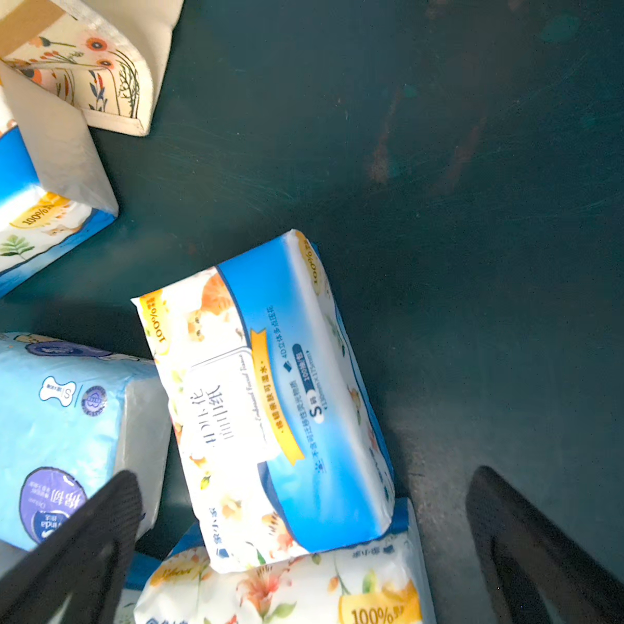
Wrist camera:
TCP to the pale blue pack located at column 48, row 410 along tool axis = 8.3 cm
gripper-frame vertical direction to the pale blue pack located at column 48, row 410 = Down
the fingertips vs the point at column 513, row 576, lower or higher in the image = Higher
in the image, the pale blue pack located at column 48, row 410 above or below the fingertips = Above
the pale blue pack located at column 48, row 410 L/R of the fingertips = Left
